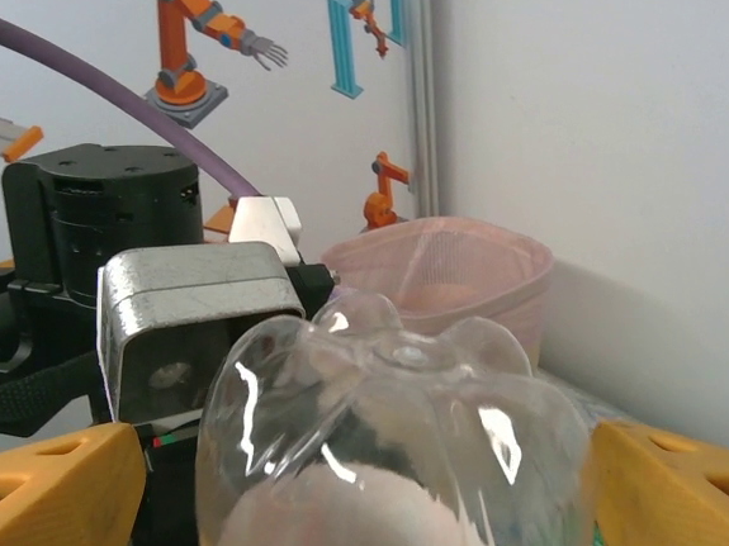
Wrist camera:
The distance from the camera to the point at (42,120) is 23.1 inches.
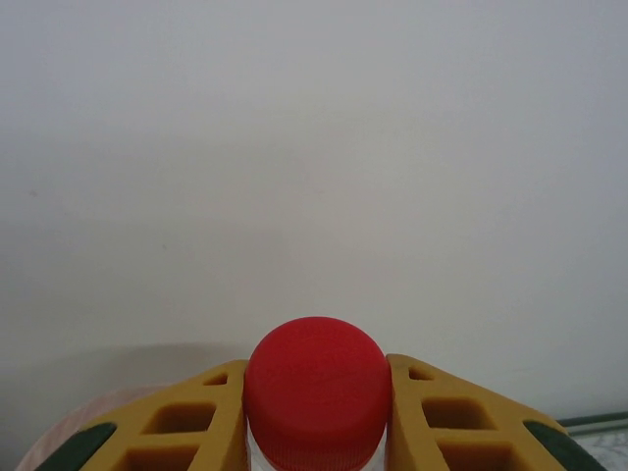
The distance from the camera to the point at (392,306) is 20.6 inches.
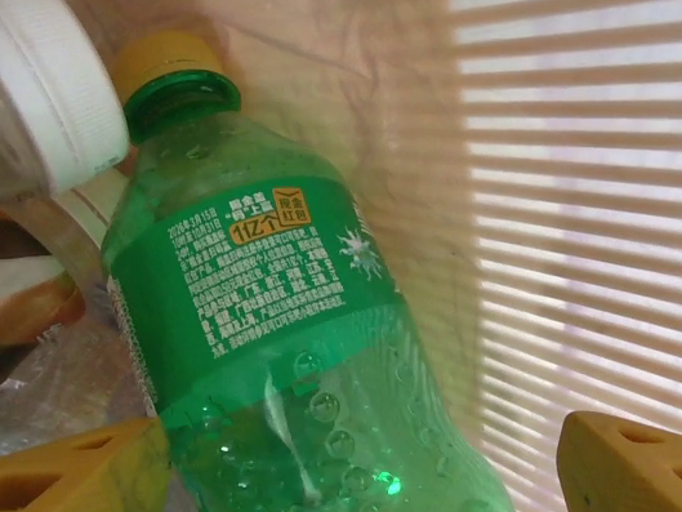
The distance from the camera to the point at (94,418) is 5.6 inches.
